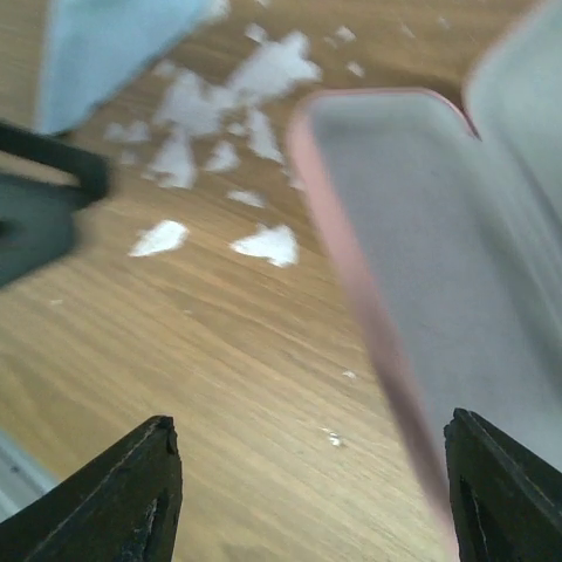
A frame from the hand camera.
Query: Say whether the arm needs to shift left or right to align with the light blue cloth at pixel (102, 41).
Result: Left for the light blue cloth at pixel (102, 41).
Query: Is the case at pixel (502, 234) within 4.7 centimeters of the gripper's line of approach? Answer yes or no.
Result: No.
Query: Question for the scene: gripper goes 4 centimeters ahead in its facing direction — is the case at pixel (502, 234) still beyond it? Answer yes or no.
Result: Yes.
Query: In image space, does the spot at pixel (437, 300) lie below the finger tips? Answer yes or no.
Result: No.
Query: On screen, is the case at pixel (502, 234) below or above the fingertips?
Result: The case at pixel (502, 234) appears above the fingertips in the image.
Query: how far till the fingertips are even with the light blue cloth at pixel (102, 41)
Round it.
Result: About 9 inches, forward only.
